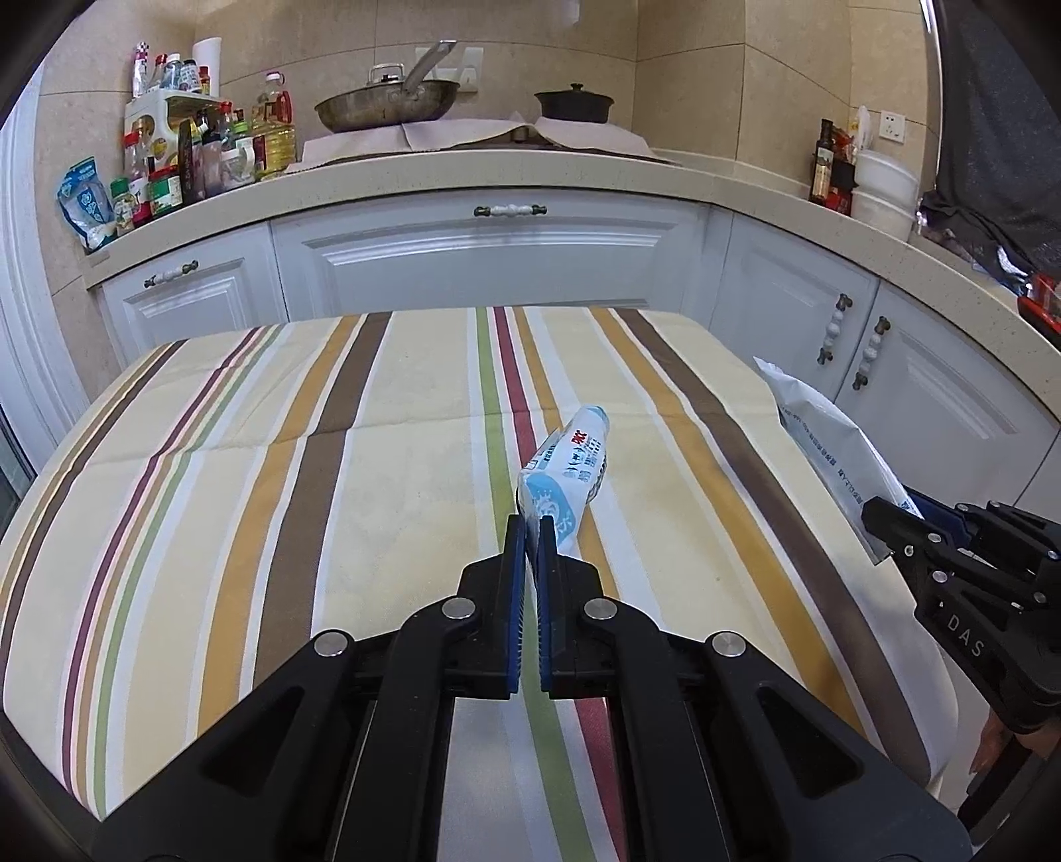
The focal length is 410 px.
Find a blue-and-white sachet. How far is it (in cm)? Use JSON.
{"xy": [567, 475], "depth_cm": 14.6}
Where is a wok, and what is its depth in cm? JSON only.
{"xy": [388, 103], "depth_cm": 54.1}
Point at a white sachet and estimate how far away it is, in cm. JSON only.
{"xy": [823, 438], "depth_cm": 16.7}
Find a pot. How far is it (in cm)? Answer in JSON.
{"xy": [574, 103], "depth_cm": 68.7}
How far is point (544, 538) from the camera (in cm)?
11.1
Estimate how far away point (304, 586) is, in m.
0.170
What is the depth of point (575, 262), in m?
0.676
